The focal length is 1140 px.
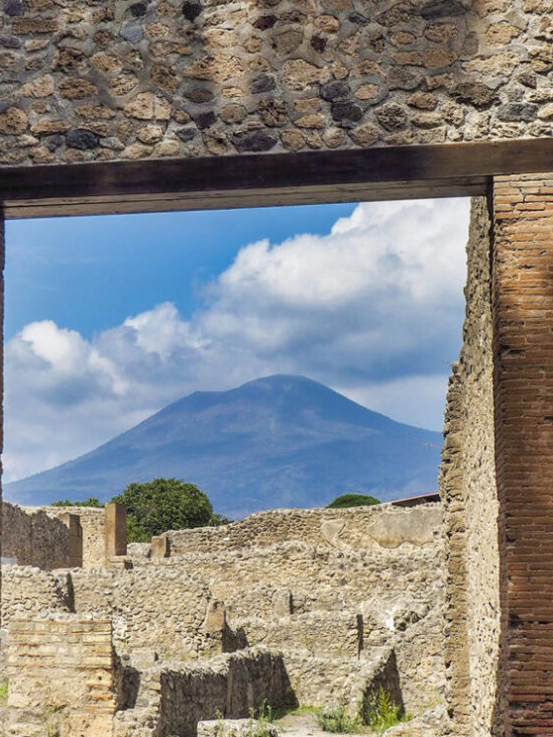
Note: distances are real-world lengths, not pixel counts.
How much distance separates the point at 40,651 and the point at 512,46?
913 centimetres

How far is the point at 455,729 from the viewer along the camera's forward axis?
395 inches

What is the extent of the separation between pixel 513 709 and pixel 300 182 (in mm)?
3383

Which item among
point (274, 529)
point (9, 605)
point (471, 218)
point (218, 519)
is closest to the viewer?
point (471, 218)

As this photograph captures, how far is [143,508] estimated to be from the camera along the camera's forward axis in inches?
2441

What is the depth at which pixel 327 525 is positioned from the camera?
37466 mm

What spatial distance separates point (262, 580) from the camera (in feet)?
96.2

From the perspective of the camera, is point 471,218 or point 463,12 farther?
point 471,218

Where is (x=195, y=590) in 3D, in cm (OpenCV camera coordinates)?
(-157, 433, 2202)

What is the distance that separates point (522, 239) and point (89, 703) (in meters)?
8.52

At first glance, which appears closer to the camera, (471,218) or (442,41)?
(442,41)

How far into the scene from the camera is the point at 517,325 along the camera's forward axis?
22.1ft

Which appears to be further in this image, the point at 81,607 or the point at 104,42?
the point at 81,607

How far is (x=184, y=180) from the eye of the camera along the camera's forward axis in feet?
23.6

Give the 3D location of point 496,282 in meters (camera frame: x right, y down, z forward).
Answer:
(1.32, -0.52, 6.87)

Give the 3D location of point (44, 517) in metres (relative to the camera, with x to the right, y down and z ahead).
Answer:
(-8.12, 5.21, 39.58)

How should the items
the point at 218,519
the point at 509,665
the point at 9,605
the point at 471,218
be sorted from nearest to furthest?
the point at 509,665
the point at 471,218
the point at 9,605
the point at 218,519

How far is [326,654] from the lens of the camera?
20.9 meters

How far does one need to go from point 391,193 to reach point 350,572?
69.3 ft

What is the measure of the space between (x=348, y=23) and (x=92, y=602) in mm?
18702

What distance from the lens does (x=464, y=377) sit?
10.6 meters

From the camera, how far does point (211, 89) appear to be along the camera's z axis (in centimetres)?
725

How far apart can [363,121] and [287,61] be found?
0.62 meters
